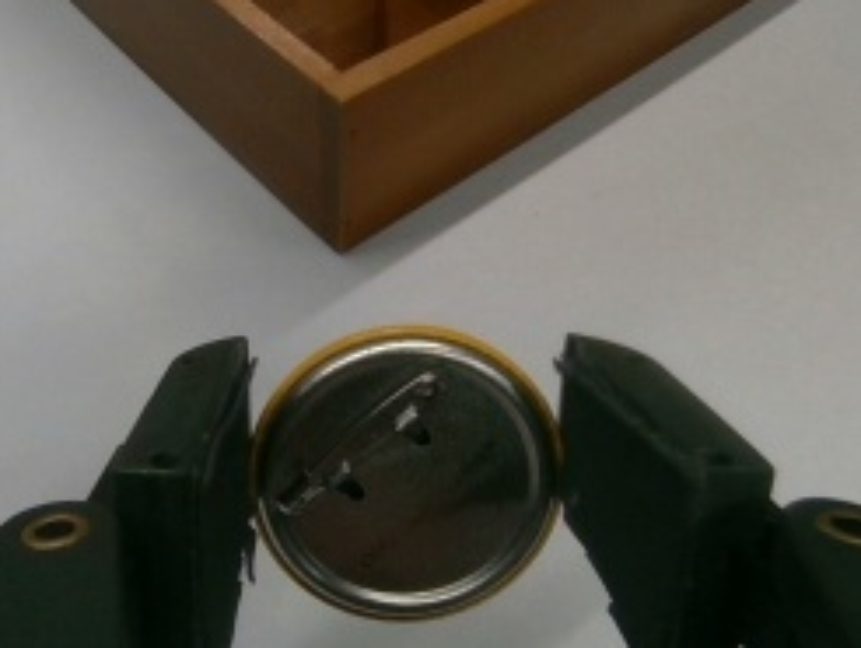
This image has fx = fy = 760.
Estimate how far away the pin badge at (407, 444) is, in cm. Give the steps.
Real span ~ 3.7 cm
Edge pixels: (407, 327), (407, 618)
Apparent span = 618 - 327 = 291 px
Distance from the camera = focal length * real span / apparent span = 760 * 3.7 / 291 = 9.7 cm
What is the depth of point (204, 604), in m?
0.073
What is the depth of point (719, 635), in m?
0.073
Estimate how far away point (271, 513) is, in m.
0.097
